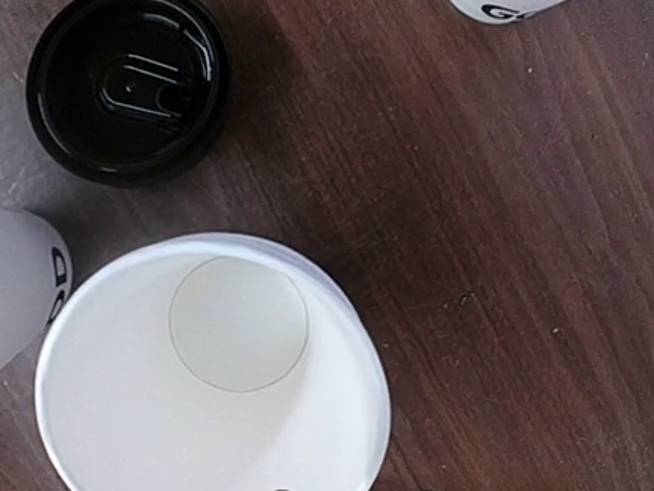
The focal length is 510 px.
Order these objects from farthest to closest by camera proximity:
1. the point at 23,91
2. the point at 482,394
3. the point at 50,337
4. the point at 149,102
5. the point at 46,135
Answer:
the point at 482,394 > the point at 23,91 > the point at 149,102 > the point at 46,135 > the point at 50,337

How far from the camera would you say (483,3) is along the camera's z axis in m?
0.228

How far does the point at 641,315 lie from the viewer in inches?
11.08

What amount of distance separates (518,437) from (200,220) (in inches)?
8.64

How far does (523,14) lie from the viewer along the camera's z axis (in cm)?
22.9

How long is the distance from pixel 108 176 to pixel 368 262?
13.3 cm

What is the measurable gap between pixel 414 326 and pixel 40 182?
0.691 ft

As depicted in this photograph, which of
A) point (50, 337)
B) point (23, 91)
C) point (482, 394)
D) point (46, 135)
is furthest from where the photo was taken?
point (482, 394)

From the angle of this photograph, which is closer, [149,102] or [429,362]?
[149,102]

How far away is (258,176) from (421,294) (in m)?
0.103

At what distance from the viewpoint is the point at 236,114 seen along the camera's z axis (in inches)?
9.70

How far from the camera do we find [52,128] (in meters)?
0.190

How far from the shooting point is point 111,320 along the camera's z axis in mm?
140

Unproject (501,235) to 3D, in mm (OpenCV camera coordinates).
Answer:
(94, -5, 266)

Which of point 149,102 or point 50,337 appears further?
point 149,102

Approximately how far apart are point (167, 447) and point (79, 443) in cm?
3.9

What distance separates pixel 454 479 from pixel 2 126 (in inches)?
12.72

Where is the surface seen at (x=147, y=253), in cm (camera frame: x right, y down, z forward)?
(-4.0, 0.2, 11.1)

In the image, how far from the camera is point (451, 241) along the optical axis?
0.864 ft

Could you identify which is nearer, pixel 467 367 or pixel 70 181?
pixel 70 181

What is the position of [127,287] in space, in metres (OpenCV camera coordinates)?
(-0.055, 0.011, 0.135)

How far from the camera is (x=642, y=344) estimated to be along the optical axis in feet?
0.930

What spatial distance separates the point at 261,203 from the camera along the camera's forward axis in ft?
0.825
